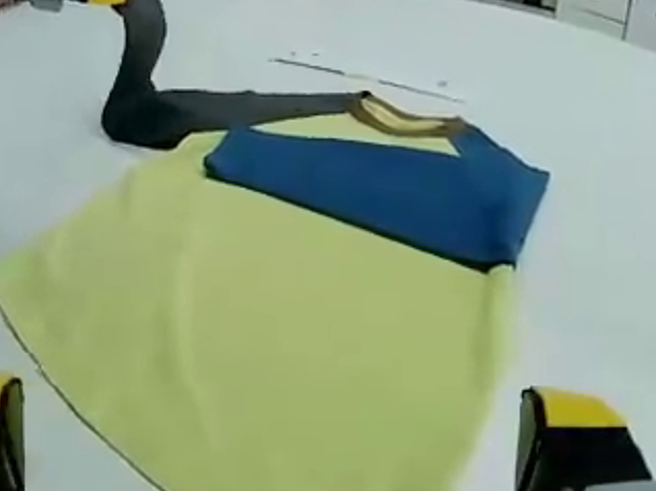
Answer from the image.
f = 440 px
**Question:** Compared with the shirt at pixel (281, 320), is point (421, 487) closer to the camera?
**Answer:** Yes.

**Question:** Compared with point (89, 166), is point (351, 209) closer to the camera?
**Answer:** Yes.

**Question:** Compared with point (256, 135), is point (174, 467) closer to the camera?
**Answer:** Yes.

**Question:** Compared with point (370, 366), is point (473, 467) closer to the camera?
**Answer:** Yes.

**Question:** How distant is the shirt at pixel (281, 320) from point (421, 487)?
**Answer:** Estimated: 13.7cm.

